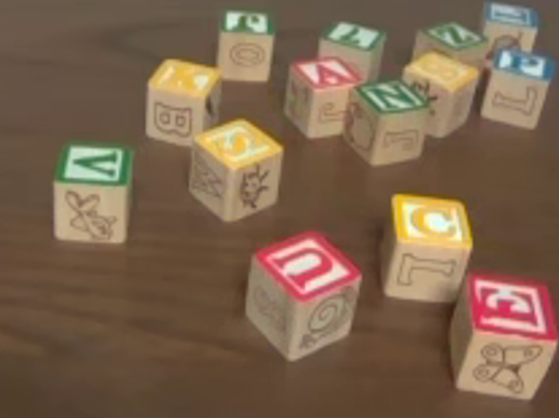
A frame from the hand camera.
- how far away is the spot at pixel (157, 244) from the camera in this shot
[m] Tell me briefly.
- 0.375 m.
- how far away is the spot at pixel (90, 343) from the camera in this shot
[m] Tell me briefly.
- 0.326 m.
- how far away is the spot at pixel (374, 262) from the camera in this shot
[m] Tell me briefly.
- 0.382 m.
